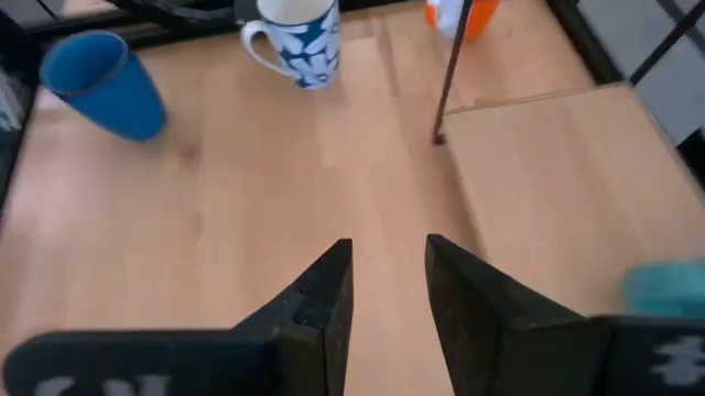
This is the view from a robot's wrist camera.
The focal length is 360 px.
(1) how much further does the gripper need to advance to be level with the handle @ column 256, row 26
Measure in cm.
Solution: Around 32.7 centimeters
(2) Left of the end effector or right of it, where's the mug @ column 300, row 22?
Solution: Left
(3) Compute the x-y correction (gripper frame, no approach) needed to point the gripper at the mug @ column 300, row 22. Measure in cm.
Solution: 6.4 centimeters to the left; 9.7 centimeters up
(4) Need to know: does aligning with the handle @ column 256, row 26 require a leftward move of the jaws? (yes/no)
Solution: Yes
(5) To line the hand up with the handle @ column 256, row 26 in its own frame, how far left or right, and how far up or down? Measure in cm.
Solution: 11.5 centimeters to the left; 9.5 centimeters up
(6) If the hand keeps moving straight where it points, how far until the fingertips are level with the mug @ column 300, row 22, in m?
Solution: Around 0.303 meters
